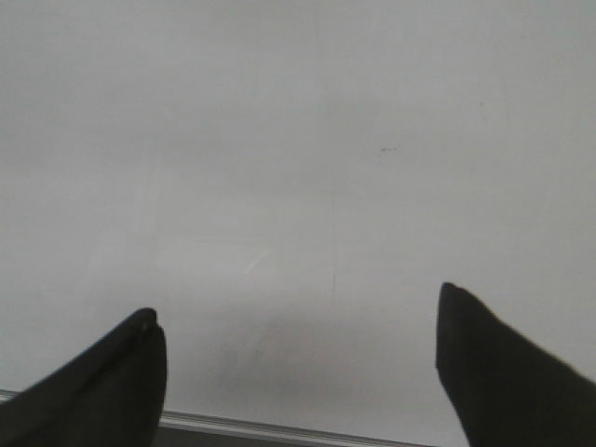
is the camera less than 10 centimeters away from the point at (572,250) no
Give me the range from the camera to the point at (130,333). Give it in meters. Approximately 0.098 meters.
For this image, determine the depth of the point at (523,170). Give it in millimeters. Roughly 271 millimeters.
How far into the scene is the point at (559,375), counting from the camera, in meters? About 0.078 meters.
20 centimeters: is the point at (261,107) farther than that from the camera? yes
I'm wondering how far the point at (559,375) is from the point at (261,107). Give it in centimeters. Best guess: 21.4 centimeters.
